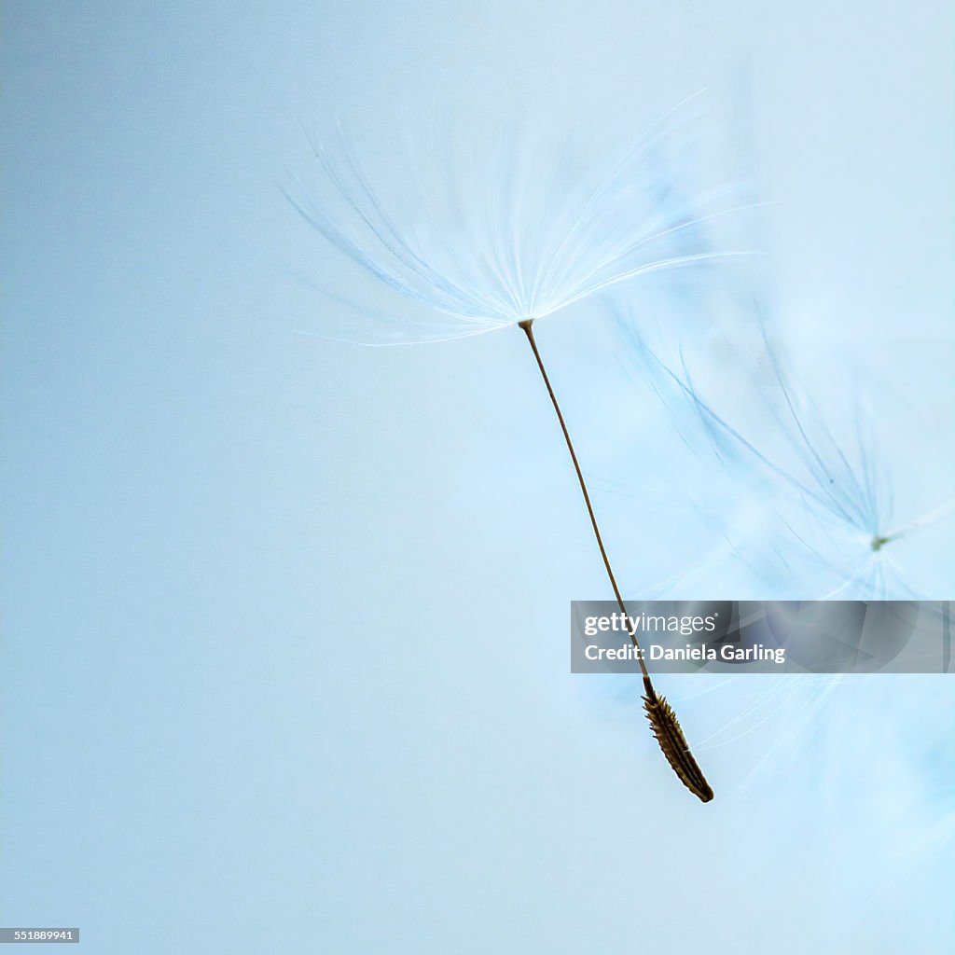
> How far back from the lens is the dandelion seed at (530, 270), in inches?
1.3
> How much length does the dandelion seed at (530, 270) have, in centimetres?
2.0
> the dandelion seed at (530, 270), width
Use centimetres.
1.0
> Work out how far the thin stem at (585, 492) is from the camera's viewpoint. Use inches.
1.2
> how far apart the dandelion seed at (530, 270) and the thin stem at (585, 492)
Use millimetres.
6
